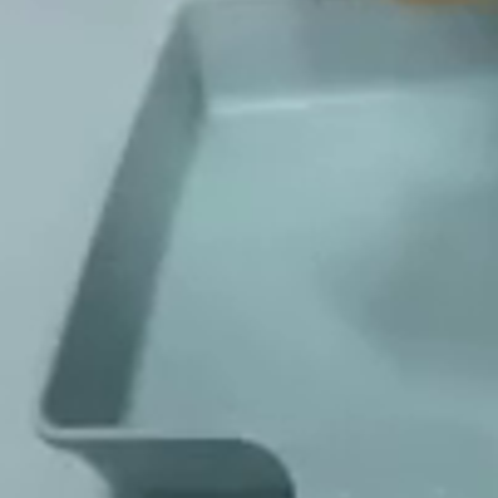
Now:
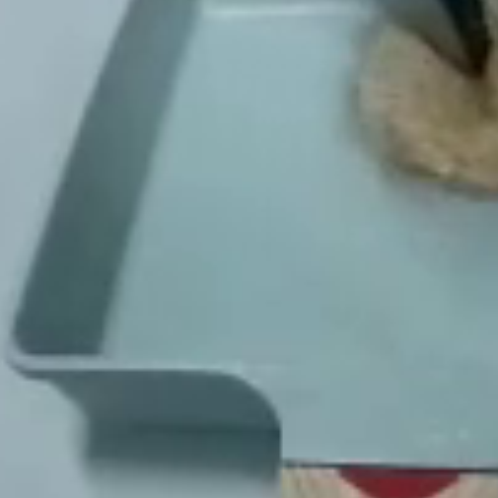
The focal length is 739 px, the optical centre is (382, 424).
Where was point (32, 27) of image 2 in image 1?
[30, 130]
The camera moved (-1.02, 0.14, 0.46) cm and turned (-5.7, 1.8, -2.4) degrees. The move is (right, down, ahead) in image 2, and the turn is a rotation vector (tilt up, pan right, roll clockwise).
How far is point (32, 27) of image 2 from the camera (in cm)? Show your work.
Match in image 1: (30, 130)
Lens distortion: too large to triangulate
Depth ≈ 24.4 cm
